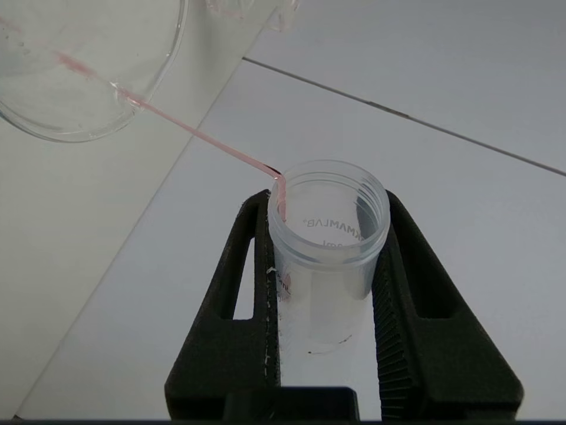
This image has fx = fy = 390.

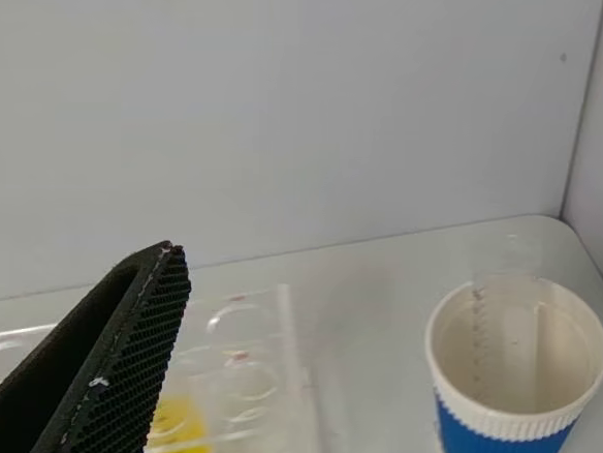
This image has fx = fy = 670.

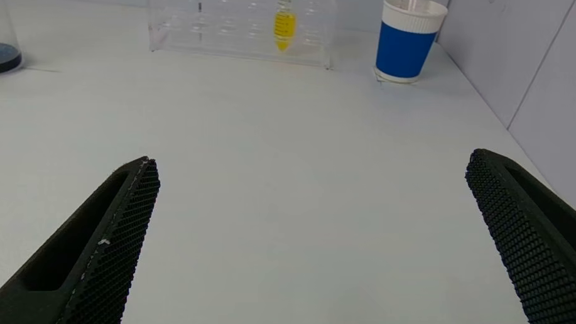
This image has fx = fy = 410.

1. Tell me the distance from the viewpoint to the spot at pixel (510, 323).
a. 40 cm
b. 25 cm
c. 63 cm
b
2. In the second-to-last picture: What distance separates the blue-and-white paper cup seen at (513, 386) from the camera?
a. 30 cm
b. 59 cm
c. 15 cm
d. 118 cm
a
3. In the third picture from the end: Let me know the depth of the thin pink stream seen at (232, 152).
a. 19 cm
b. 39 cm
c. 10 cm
b
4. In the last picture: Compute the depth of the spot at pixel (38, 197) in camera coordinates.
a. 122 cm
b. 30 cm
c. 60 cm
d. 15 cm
b
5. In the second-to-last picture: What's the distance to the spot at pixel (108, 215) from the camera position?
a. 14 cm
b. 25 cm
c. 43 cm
c
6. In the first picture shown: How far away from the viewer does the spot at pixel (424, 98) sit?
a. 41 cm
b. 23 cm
a
